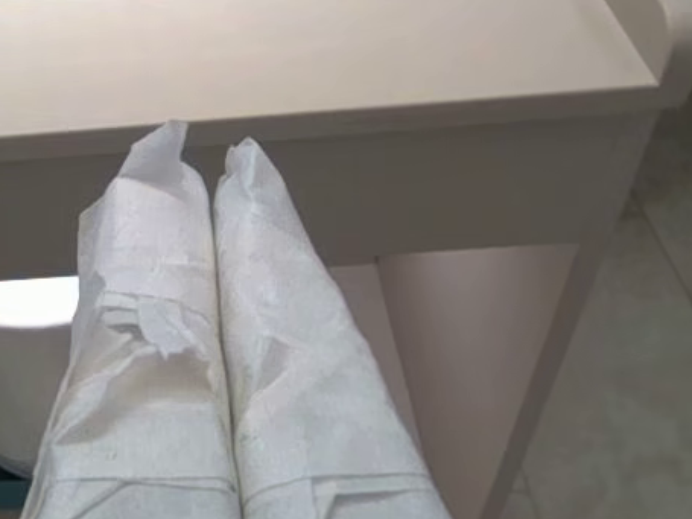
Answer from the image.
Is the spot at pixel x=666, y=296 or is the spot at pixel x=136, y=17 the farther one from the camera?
the spot at pixel x=666, y=296
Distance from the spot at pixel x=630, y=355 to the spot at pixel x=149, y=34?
approx. 114.3 cm
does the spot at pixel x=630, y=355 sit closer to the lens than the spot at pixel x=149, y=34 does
no
